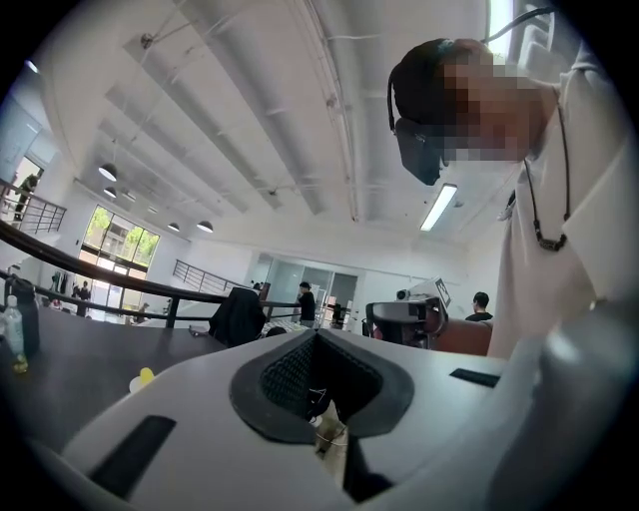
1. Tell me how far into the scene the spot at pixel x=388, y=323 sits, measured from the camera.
23.1 centimeters
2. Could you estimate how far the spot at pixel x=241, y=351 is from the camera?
6.7 centimeters
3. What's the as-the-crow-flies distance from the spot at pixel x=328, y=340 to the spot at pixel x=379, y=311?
16.0 centimeters
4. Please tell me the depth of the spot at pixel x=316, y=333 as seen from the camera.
9.9 centimeters
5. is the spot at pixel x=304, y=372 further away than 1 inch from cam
Yes
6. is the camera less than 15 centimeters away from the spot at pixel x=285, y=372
Yes
